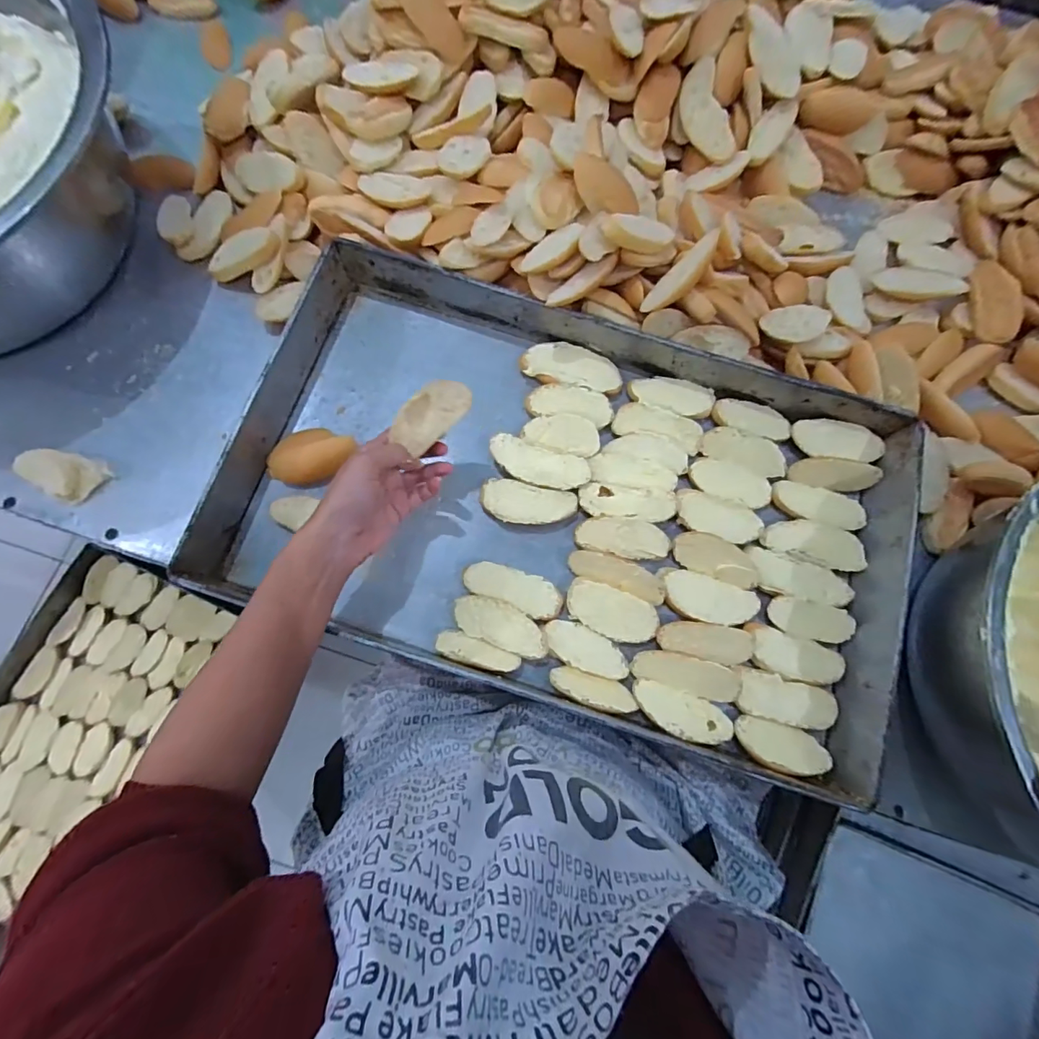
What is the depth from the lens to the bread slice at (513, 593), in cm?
46.2
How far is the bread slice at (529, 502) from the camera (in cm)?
48.0
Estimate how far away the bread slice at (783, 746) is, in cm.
42.0
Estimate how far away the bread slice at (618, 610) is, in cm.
45.4
